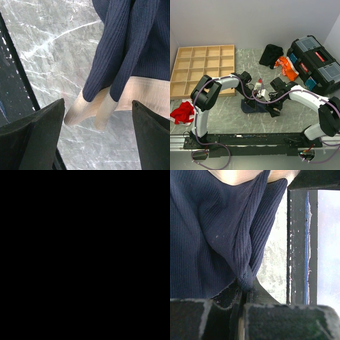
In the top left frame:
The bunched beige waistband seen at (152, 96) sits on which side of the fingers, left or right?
right
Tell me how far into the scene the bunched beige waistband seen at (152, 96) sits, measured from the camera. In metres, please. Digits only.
0.157
